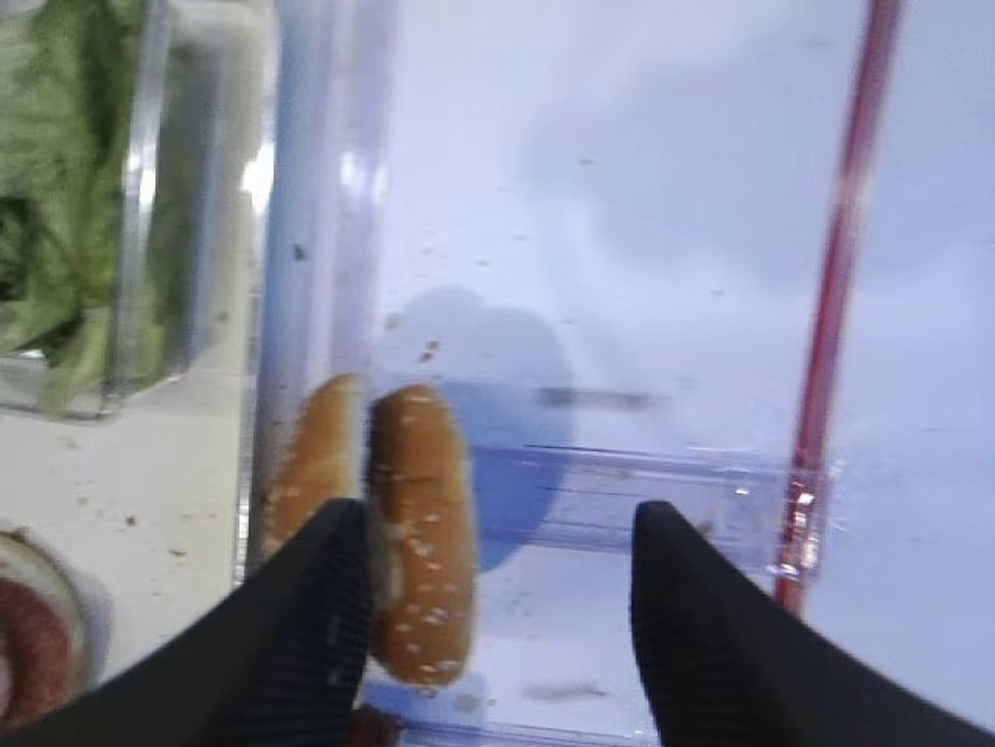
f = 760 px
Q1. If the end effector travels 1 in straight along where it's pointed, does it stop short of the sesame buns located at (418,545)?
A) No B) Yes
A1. B) Yes

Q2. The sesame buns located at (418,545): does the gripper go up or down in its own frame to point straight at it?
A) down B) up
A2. A) down

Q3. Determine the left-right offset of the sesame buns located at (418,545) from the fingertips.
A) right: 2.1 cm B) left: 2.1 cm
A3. B) left: 2.1 cm

